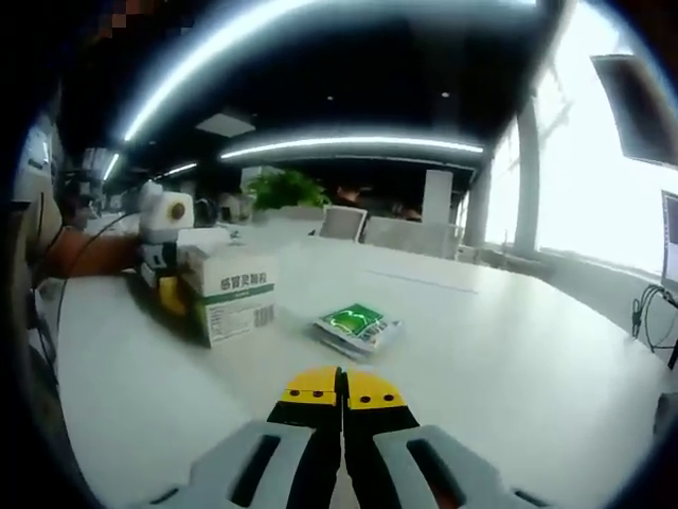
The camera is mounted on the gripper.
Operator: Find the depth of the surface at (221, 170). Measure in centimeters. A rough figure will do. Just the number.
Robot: 410
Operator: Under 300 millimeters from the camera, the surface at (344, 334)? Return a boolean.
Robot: True
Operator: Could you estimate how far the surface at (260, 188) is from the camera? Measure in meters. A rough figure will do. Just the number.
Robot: 0.82
